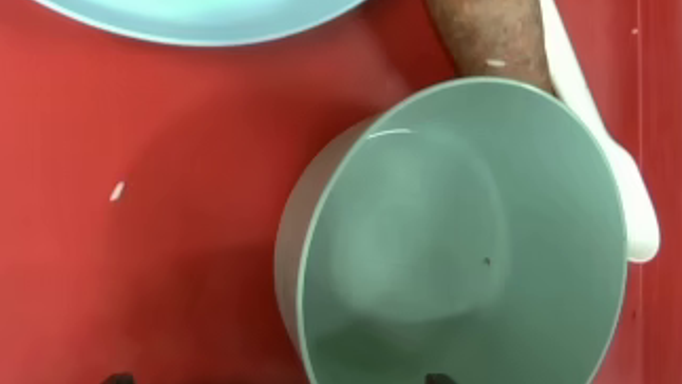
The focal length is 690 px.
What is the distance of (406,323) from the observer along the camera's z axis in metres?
0.252

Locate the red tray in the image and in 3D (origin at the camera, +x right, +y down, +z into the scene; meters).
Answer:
(138, 207), at (-0.061, 0.005, 0.203)

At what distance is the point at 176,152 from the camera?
20.6cm

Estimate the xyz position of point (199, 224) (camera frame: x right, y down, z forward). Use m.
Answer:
(-0.045, 0.010, 0.212)

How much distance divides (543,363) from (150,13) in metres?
0.174

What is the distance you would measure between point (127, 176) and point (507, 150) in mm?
128

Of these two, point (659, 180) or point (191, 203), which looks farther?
point (659, 180)

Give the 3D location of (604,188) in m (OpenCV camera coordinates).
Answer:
(0.086, -0.001, 0.232)

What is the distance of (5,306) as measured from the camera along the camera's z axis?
0.188 m

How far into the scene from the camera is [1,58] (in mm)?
180

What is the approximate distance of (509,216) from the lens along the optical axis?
25.9 cm

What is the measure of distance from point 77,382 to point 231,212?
6.9cm

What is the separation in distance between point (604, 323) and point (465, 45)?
0.339 ft

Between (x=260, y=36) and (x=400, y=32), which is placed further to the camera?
(x=400, y=32)

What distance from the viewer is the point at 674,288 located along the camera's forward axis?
30.4 cm

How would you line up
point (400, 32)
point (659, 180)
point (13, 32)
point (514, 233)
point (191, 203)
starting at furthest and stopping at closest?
1. point (659, 180)
2. point (514, 233)
3. point (400, 32)
4. point (191, 203)
5. point (13, 32)

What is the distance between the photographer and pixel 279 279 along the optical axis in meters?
0.210

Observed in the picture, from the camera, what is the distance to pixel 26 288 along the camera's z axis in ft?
0.625
